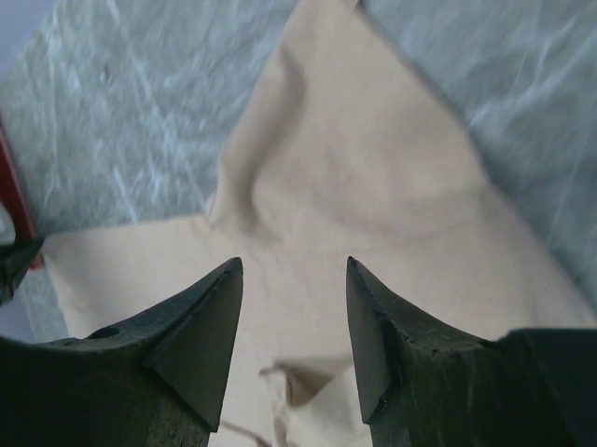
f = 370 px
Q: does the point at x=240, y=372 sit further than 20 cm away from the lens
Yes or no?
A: Yes
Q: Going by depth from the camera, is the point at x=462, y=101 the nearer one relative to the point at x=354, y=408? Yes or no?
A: Yes
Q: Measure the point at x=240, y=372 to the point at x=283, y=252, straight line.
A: 13.9 cm
